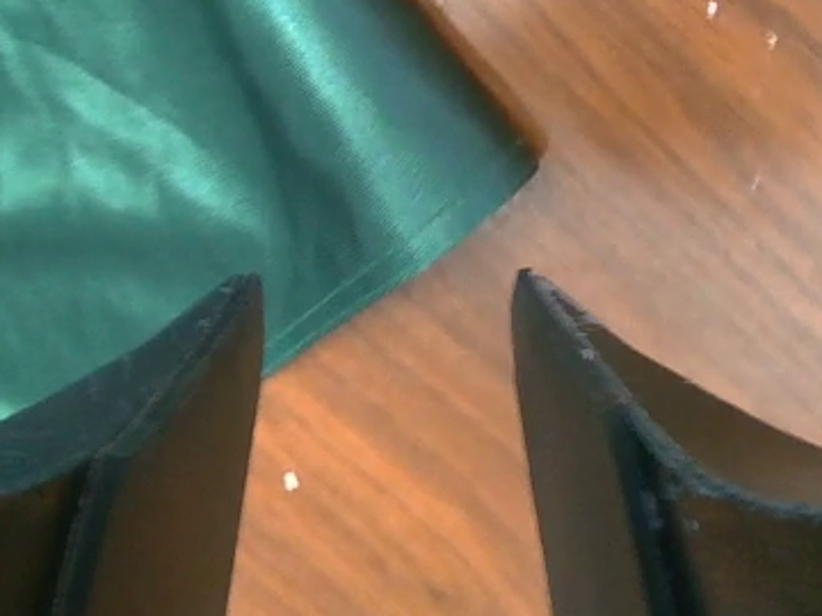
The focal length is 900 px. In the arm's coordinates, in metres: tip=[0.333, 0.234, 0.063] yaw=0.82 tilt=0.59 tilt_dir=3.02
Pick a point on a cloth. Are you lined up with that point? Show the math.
Cloth: pixel (33, 39)
Spot straight below the gripper: (470, 184)
Offset right in the image ~ -0.115 m
Offset up in the image ~ 0.020 m
Image right, in the arm's axes = (cos(yaw), sin(yaw)) = (cos(0.82), sin(0.82)) = (0.682, 0.731)
Image up, in the arm's axes = (-sin(yaw), cos(yaw)) = (-0.731, 0.682)
Move = offset right * image right + offset up * image up = -0.115 * (0.682, 0.731) + 0.020 * (-0.731, 0.682) = (-0.093, -0.070) m
New position = tip + move = (0.333, 0.234) + (-0.093, -0.070) = (0.240, 0.164) m
Length of the move = sqrt((-0.093)**2 + (-0.070)**2) = 0.116 m
Lined up (within 0.02 m)? 0.116 >= 0.02, so no
